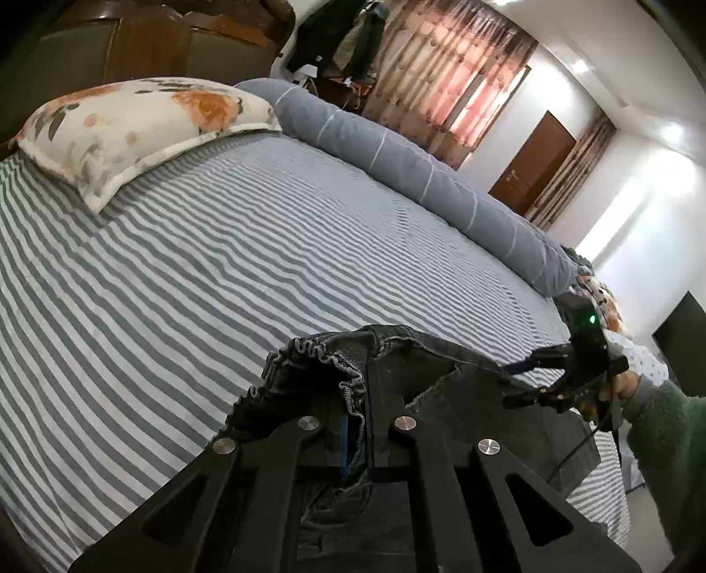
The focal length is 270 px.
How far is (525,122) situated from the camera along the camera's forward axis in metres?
2.304

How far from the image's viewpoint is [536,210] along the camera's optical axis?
2871 mm

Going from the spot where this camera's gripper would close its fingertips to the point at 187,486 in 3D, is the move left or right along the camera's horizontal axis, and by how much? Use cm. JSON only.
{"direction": "left", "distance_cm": 4.3}

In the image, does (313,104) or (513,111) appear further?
(513,111)

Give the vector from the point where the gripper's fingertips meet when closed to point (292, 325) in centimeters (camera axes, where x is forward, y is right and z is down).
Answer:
(13.1, -6.0, -0.7)

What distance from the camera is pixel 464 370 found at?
154mm

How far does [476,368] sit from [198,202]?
0.371 metres

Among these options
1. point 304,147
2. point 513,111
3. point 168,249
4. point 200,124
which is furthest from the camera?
point 513,111

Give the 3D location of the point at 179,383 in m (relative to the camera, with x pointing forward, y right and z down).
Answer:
(0.166, -0.131, 0.065)

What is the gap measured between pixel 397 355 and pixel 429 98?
10.945 feet

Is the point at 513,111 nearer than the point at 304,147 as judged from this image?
No

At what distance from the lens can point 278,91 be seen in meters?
0.666

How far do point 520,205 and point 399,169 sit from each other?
10.437 ft

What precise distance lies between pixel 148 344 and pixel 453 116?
3382 mm

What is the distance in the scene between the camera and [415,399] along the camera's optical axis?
131 mm

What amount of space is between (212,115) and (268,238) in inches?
11.67

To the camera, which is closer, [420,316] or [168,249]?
[168,249]

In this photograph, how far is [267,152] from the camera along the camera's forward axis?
53.7 centimetres

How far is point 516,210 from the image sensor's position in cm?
305.8

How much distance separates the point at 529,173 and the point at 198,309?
3.817 meters

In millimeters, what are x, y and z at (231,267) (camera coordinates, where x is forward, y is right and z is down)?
(269, -130, -31)

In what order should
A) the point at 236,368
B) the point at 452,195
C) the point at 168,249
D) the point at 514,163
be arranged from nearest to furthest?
the point at 236,368, the point at 168,249, the point at 452,195, the point at 514,163

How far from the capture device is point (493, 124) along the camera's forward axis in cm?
243.7

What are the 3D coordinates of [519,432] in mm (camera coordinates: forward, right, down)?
(167, 132, 108)

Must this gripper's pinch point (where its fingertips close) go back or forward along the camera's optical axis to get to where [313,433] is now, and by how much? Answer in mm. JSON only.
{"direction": "back", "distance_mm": 53}

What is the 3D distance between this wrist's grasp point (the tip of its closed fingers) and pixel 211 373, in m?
0.127

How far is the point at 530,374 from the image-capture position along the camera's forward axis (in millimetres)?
443
